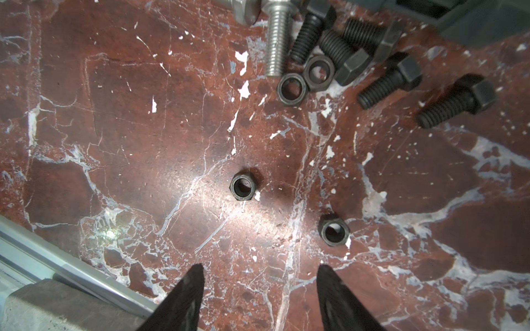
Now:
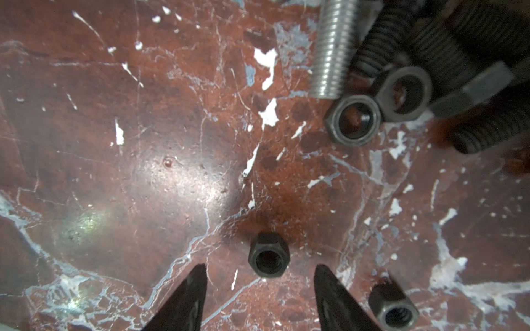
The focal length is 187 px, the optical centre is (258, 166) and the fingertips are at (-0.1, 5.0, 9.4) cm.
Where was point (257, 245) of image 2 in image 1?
[235, 176]
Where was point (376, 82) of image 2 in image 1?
[304, 67]
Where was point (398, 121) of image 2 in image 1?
[321, 90]
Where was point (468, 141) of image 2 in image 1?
[362, 99]
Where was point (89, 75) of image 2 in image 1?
[140, 70]
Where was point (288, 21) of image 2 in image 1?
[254, 35]
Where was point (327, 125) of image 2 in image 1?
[277, 94]
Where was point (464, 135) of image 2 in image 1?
[360, 96]
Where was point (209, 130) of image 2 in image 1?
[208, 102]
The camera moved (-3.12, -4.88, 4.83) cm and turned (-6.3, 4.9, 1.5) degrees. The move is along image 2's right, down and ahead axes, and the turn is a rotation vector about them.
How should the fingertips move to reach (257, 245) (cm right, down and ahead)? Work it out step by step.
In image 1: (235, 176)
Lens distortion: small
With the camera's turn undone = (235, 176) rotated by (6.3, -4.9, -1.5) degrees = (219, 156)
Parallax in y = 156 − 245 = -89 px
Pixels from centre = 156 − 166 = -10 px
Depth = (focal length × move down − pixels from centre × move ahead) / parallax = (187 × (-4.88) − (-10) × 4.83) / (-89) = (-912.56 − (-48.3)) / (-89) = -864.26 / (-89) = 9.7 cm
Right of the camera ≈ 0.0 cm
Down from the camera ≈ 3.8 cm
From the fingertips = (right, down, depth) − fingertips = (0.0, 3.8, 9.7) − (-0.1, 5.0, 9.4) = (0.1, -1.2, 0.3) cm
Between the fingers? maybe
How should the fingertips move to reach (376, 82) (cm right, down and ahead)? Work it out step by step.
In image 1: (304, 67)
Lens distortion: small
With the camera's turn undone = (304, 67) rotated by (6.3, -4.9, -1.5) degrees = (287, 40)
Parallax in x = 287 − 376 = -89 px
Pixels from centre = 287 − 258 = 29 px
Depth = (focal length × move right − pixels from centre × move ahead) / parallax = (187 × (-3.12) − 29 × 4.83) / (-89) = (-583.44 − 140.07) / (-89) = -723.51 / (-89) = 8.1 cm
Right of the camera ≈ 5.1 cm
Down from the camera ≈ -3.4 cm
From the fingertips = (right, down, depth) − fingertips = (5.1, -3.4, 8.1) − (-0.1, 5.0, 9.4) = (5.2, -8.4, -1.3) cm
Between the fingers? no
